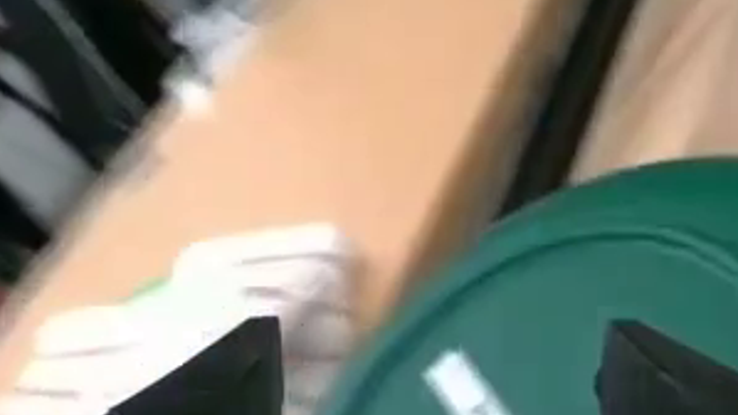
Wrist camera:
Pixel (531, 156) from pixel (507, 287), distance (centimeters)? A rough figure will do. Around 16cm
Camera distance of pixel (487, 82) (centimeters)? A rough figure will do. Around 53cm
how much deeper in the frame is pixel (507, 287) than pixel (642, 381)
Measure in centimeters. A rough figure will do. Around 17cm
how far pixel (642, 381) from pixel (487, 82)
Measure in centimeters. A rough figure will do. Around 45cm
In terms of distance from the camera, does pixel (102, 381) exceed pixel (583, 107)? Yes
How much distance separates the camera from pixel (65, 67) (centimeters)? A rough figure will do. Around 361cm
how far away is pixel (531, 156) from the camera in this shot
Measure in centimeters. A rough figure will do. Around 41cm
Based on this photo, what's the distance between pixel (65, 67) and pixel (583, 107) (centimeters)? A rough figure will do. Around 357cm
